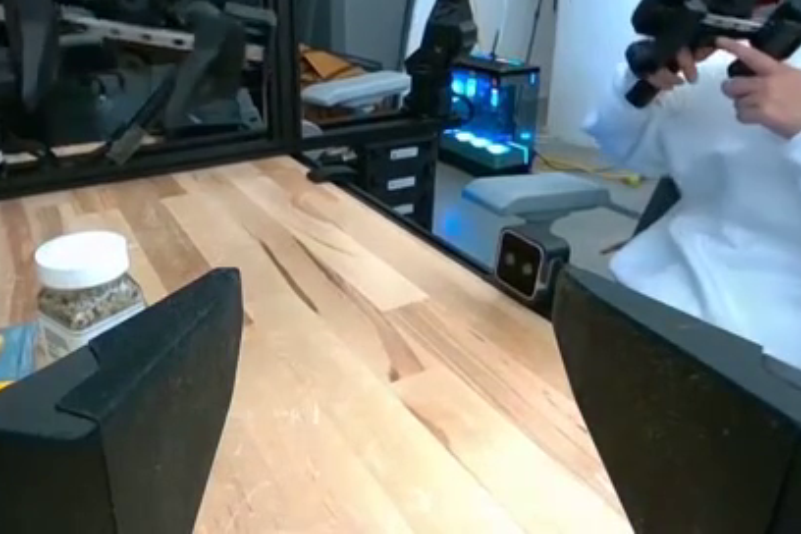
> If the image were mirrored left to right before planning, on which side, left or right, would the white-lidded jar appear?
Right
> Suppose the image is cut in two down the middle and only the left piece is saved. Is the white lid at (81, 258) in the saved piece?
Yes
